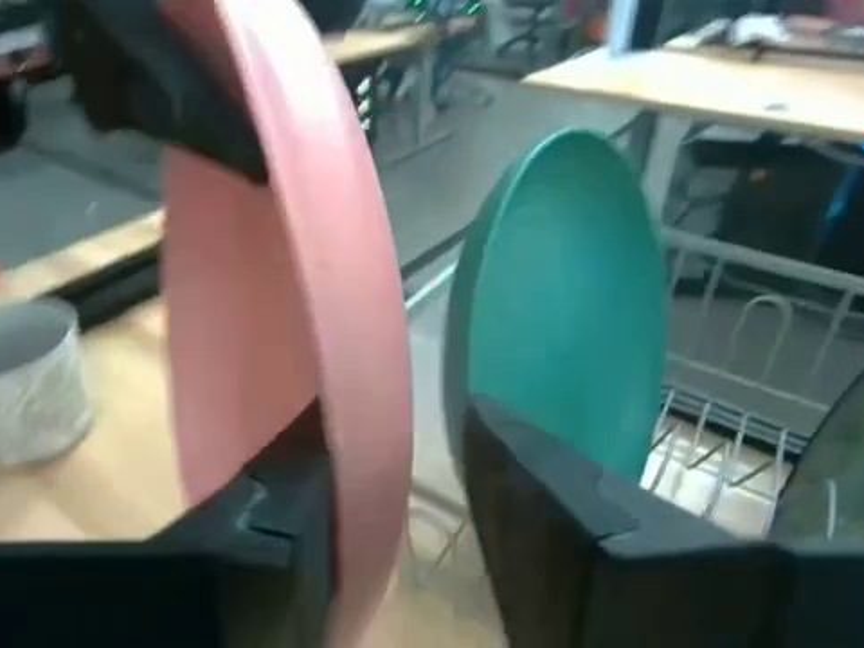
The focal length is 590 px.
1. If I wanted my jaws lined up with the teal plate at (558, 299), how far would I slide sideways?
Right 10.3 cm.
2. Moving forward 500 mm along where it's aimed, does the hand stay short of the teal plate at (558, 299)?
No.
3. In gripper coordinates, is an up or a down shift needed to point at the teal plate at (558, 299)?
Down.
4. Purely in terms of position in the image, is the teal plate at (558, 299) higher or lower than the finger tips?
Higher.
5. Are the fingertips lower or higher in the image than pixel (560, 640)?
Higher.
